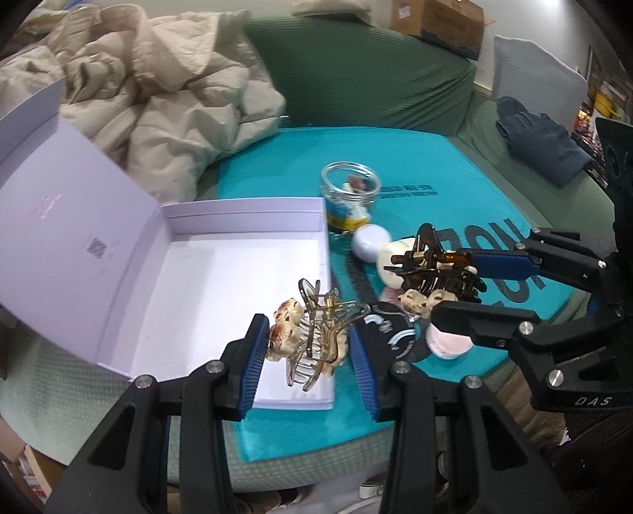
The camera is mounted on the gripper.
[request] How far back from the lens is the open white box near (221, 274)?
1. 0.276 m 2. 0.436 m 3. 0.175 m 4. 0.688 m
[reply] 1.
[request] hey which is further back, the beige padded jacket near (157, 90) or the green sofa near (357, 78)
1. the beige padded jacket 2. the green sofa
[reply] 2.
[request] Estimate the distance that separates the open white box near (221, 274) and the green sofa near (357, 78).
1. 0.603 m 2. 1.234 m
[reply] 1.
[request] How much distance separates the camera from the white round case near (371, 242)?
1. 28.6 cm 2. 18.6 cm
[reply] 1.
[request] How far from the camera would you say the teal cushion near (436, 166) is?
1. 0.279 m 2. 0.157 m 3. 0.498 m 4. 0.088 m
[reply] 3.
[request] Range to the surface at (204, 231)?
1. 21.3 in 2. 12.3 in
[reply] 2.
